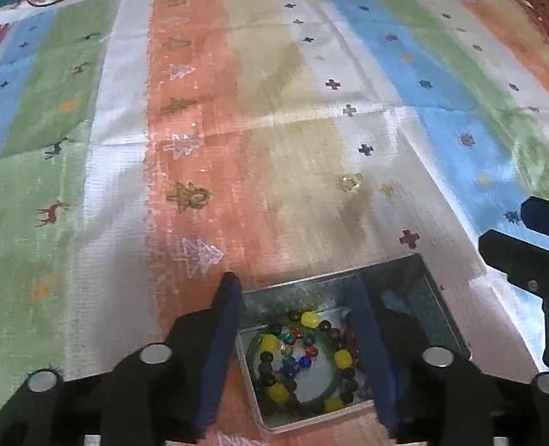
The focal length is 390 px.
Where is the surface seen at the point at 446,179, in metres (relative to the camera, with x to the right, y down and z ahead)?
(0.185, -0.045, 0.385)

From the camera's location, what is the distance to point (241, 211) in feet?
1.158

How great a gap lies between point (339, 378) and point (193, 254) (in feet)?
0.510

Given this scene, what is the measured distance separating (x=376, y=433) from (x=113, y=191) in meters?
0.308

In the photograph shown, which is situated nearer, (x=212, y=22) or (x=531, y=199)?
(x=531, y=199)

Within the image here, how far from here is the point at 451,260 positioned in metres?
0.320

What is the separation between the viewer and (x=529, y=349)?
0.259 meters

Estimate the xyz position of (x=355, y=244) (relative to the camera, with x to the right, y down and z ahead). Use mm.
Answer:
(72, 20, 340)

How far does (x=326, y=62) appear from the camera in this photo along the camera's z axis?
48.3 centimetres

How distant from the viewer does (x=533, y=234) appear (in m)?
0.349

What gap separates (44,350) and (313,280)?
0.218 meters

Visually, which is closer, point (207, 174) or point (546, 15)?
point (207, 174)

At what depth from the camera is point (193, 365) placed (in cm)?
8.3

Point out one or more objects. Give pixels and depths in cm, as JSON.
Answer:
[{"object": "striped bedspread", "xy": [51, 127], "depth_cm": 39.0}, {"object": "open metal tin", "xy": [421, 278], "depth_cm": 26.2}, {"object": "small gold earring", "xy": [350, 182], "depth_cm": 37.6}]

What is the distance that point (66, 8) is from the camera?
1.808ft

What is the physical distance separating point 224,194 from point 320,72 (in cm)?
22.6

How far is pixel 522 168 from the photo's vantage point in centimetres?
40.6

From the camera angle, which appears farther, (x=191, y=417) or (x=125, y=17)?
(x=125, y=17)
